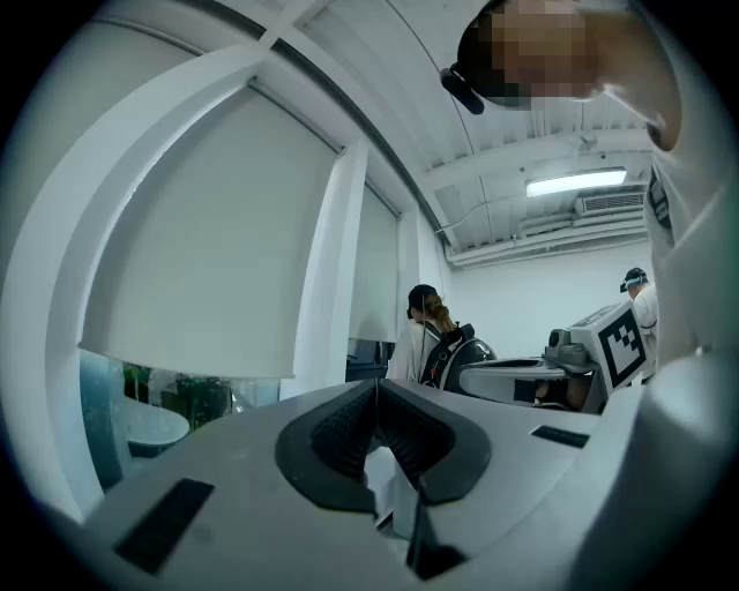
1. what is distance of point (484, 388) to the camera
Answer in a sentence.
I'd estimate 0.13 m.
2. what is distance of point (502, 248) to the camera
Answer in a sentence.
I'd estimate 2.05 m.
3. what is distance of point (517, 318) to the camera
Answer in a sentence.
I'd estimate 2.10 m.
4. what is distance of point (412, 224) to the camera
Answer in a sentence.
I'd estimate 1.55 m.
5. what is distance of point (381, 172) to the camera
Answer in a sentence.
I'd estimate 1.22 m.
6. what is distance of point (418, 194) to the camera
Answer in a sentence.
I'd estimate 1.64 m.
